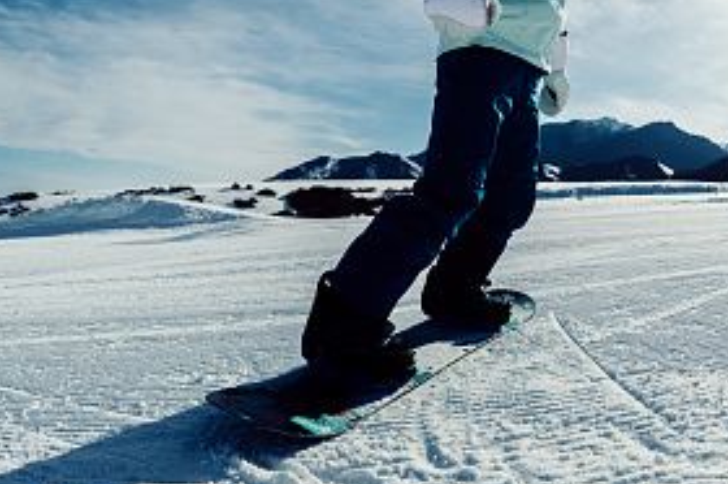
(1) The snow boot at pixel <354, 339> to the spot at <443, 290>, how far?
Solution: 2.4 ft
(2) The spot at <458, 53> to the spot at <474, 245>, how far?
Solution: 2.3 ft
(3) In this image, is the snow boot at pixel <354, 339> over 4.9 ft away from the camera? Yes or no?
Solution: yes
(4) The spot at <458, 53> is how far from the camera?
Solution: 6.9 ft
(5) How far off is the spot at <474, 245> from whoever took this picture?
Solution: 8.3 ft
